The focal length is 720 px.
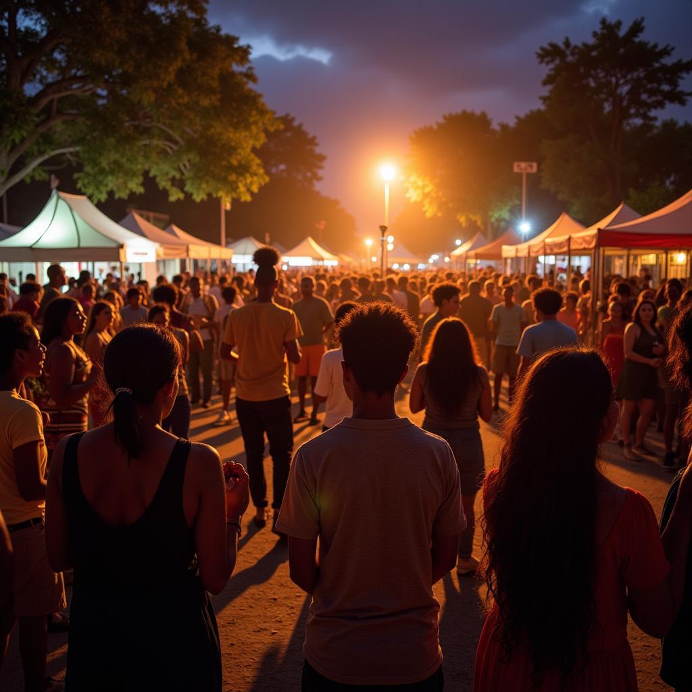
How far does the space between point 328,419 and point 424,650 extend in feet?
12.6

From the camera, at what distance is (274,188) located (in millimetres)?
68562

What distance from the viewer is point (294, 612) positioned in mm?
4410

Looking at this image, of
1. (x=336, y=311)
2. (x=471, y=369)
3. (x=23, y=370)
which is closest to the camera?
(x=23, y=370)

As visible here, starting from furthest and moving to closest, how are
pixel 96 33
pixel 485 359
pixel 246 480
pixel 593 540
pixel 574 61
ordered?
pixel 574 61 → pixel 96 33 → pixel 485 359 → pixel 246 480 → pixel 593 540

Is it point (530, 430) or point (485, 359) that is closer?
point (530, 430)

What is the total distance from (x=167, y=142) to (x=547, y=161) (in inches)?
1145

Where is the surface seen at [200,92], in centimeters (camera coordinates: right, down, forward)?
(-456, -793, 2255)

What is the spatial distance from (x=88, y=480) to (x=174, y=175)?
79.7ft

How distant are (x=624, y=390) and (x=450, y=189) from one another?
2188 inches

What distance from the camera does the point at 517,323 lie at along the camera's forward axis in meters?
10.9

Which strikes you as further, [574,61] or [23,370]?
[574,61]

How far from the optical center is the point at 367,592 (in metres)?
2.07

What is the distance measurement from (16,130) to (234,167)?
699 centimetres

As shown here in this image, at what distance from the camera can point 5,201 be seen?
33594mm

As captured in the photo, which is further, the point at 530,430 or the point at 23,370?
the point at 23,370

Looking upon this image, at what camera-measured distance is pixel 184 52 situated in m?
21.1

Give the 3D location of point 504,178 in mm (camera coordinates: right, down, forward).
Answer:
(12613, -13366, 57250)

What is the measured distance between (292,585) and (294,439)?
4.09 m

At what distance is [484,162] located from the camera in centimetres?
5991

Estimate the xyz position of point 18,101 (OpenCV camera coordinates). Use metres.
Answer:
(-8.76, -6.53, 19.23)

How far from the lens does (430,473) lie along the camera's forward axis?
2094mm

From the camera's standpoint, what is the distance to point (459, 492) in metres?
2.20
